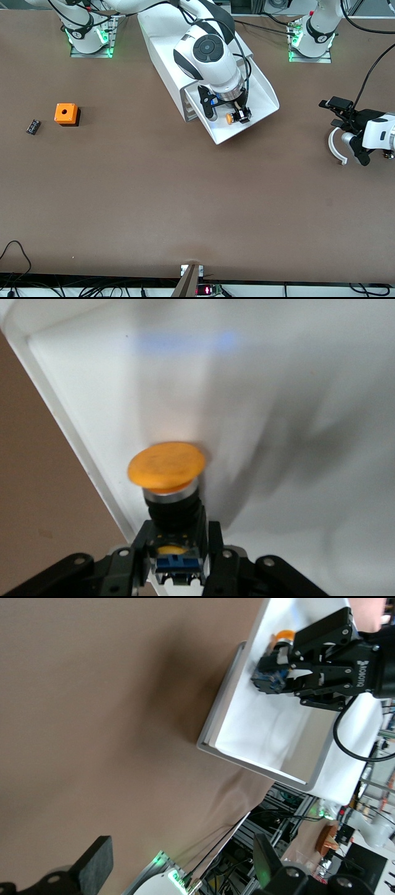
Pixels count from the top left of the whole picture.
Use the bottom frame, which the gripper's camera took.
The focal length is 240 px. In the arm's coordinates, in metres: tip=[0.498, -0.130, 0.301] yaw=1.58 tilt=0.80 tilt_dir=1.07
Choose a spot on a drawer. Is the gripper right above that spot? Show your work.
Drawer: pixel (259, 734)
Where the gripper would land: (60, 728)
Gap right in the image ~ 0.231 m
Gap up in the image ~ -0.018 m
Image right, in the arm's axes = (cos(yaw), sin(yaw)) = (cos(1.58), sin(1.58)) = (-0.009, 1.000)
Image up, in the arm's axes = (-sin(yaw), cos(yaw)) = (-1.000, -0.009)
Move = gap right * image right + gap up * image up = 0.231 * (-0.009, 1.000) + (-0.018) * (-1.000, -0.009) = (0.016, 0.231) m
Target = tip + move = (0.498, -0.130) + (0.016, 0.231) = (0.514, 0.101) m
Length of the move = sqrt(0.016**2 + 0.231**2) = 0.232 m
Lined up (within 0.02 m)? 0.232 >= 0.02, so no
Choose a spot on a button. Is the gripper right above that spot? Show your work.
Button: pixel (282, 636)
Where the gripper would land: (60, 728)
Gap right in the image ~ 0.253 m
Gap up in the image ~ 0.123 m
Image right, in the arm's axes = (cos(yaw), sin(yaw)) = (cos(1.58), sin(1.58)) = (-0.009, 1.000)
Image up, in the arm's axes = (-sin(yaw), cos(yaw)) = (-1.000, -0.009)
Move = gap right * image right + gap up * image up = 0.253 * (-0.009, 1.000) + 0.123 * (-1.000, -0.009) = (-0.125, 0.252) m
Target = tip + move = (0.498, -0.130) + (-0.125, 0.252) = (0.373, 0.122) m
Length of the move = sqrt((-0.125)**2 + 0.252**2) = 0.281 m
Lined up (within 0.02 m)? 0.281 >= 0.02, so no
